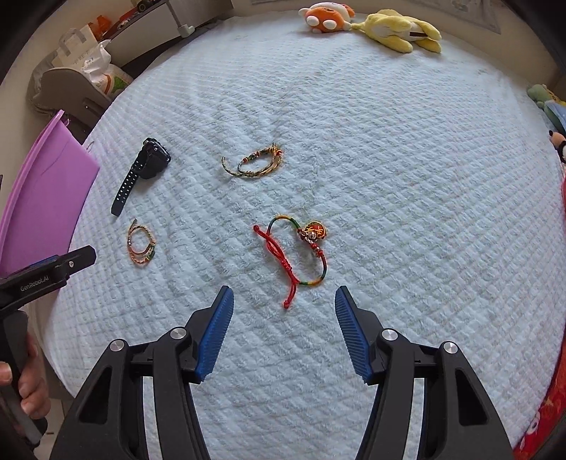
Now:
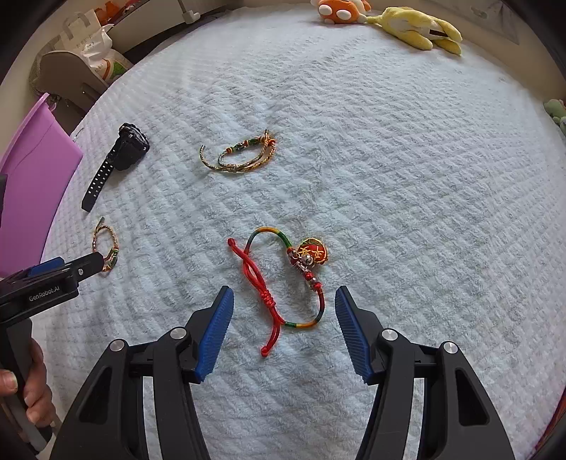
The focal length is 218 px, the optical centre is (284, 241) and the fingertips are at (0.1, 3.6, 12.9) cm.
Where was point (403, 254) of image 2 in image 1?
[382, 229]
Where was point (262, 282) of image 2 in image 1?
[281, 253]
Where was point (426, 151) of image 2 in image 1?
[400, 150]
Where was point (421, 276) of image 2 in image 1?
[397, 244]
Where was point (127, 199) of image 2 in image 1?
[158, 202]
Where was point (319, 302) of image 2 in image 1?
[322, 265]
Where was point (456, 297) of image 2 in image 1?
[428, 259]
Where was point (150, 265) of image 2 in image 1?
[188, 252]
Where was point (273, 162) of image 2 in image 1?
[281, 168]
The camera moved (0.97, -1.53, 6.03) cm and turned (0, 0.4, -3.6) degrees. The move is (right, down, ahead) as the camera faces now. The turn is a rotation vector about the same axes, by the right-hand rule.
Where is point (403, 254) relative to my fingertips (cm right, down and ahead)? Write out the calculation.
Same point in image 1: (382, 229)
Lens distortion: too large to triangulate
Depth ≈ 14.2 cm
Right of the camera ≈ 8.7 cm
Down from the camera ≈ 0.9 cm
From the fingertips = (right, down, depth) − fingertips = (8.7, 0.9, 14.2) − (0.1, 3.6, 12.9) = (8.6, -2.7, 1.3) cm
Is that point where the fingertips would close? no
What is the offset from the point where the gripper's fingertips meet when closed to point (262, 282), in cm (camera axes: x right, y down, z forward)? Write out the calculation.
Same point in image 1: (281, 253)
Lens distortion: small
Corrected for the turn = (281, 253) rotated by (0, -0.4, 3.6) degrees = (279, 253)
Disparity in y = 253 − 282 = -29 px
Pixels from centre = 253 − 241 = 12 px
Depth = (focal length × move down − pixels from centre × move ahead) / disparity = (218 × (-1.53) − 12 × 6.03) / (-29) = (-333.54 − 72.36) / (-29) = -405.9 / (-29) = 14.0 cm
Right of the camera = (x − centre x) × depth / focal length = (262 − 284) × 14.0 / 218 = -1.4 cm
Down from the camera = (y − centre y) × depth / focal length = (282 − 241) × 14.0 / 218 = 2.6 cm
From the fingertips = (right, down, depth) − fingertips = (-1.4, 2.6, 14.0) − (0.1, 3.6, 12.9) = (-1.5, -1.0, 1.1) cm
Is that point where the fingertips would close? maybe
